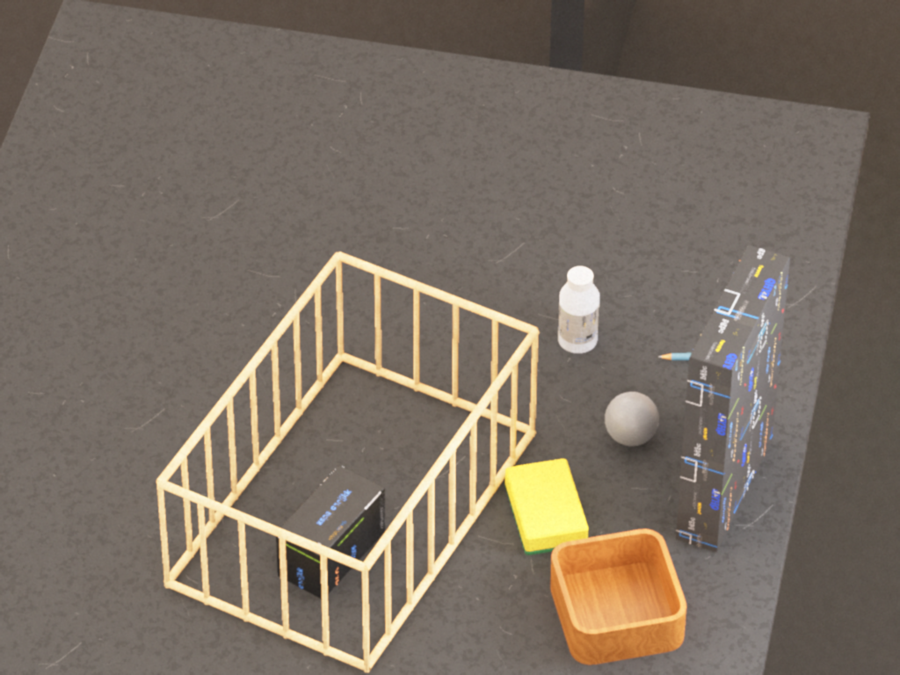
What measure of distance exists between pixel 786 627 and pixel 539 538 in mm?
1191

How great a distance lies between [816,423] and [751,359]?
5.002 ft

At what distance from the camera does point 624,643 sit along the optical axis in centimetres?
418.1

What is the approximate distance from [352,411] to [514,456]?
0.684 feet

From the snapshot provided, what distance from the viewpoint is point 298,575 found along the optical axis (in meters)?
4.255

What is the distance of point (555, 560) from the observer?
4230mm

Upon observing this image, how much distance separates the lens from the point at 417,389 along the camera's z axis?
14.692ft

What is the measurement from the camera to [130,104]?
483.2 centimetres

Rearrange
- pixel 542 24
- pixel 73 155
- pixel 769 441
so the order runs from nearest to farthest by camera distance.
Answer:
pixel 769 441, pixel 73 155, pixel 542 24

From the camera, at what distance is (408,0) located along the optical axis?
6343 millimetres

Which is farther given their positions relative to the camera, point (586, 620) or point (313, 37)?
point (313, 37)

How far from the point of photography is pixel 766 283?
4.182 metres

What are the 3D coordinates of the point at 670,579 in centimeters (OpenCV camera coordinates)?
(24.8, 27.2, 422.3)

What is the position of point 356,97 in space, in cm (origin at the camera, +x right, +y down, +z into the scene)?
(-12.1, -30.9, 484.2)

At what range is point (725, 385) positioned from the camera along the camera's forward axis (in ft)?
13.488

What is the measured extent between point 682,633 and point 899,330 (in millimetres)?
1700

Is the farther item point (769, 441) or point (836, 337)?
point (836, 337)
